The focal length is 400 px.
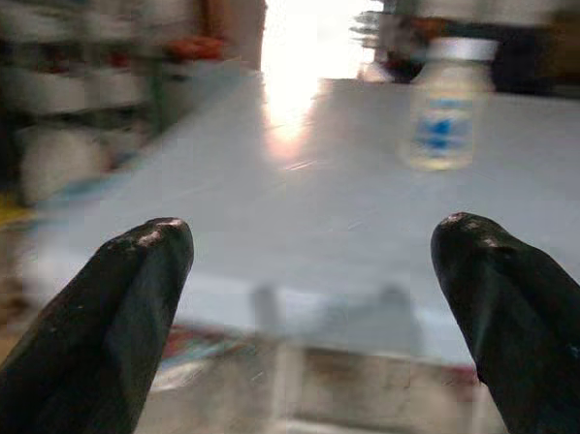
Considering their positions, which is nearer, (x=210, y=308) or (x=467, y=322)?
(x=467, y=322)

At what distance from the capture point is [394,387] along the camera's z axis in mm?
1009

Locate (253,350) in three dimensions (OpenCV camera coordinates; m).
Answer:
(-0.087, 0.322, 0.959)

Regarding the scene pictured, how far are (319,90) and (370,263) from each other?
0.572 m

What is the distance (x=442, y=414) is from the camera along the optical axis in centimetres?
95.7

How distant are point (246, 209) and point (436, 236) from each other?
0.235 meters

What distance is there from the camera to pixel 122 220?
0.290 metres

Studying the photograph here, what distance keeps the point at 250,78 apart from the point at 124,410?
2.667 feet

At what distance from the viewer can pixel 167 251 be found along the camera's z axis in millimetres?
86

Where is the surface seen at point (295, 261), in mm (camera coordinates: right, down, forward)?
(4, 29, 265)

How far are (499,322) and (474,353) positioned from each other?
0.013 metres

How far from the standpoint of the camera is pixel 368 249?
285mm

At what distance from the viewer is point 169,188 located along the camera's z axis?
0.346m

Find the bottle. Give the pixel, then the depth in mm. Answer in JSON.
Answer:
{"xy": [448, 113], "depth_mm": 413}

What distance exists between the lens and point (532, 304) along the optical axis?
0.220 ft

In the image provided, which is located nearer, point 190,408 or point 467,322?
point 467,322

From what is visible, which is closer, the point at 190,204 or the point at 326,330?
the point at 326,330

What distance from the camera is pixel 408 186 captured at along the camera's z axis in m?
0.390
